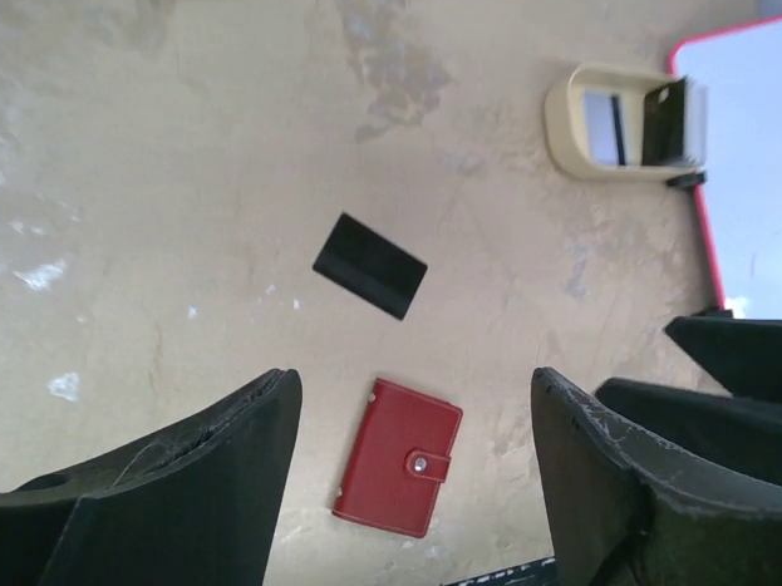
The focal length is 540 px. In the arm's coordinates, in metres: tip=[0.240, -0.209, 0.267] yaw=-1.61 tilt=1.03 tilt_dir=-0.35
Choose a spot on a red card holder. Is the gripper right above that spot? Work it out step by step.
Red card holder: pixel (406, 434)
Where the gripper would land: (259, 364)
Gap right in the picture ~ 0.108 m
Gap up in the picture ~ -0.054 m
Picture right, in the arm's axes = (cos(yaw), sin(yaw)) = (cos(-1.61), sin(-1.61)) = (-0.039, -0.999)
Picture up, in the arm's axes = (-sin(yaw), cos(yaw)) = (0.999, -0.039)
Move = gap right * picture right + gap up * picture up = 0.108 * (-0.039, -0.999) + (-0.054) * (0.999, -0.039) = (-0.058, -0.106) m
Target = tip + move = (0.240, -0.209) + (-0.058, -0.106) = (0.182, -0.315) m
Distance to move = sqrt((-0.058)**2 + (-0.106)**2) = 0.121 m
Lined up (within 0.02 m)? 0.121 >= 0.02, so no
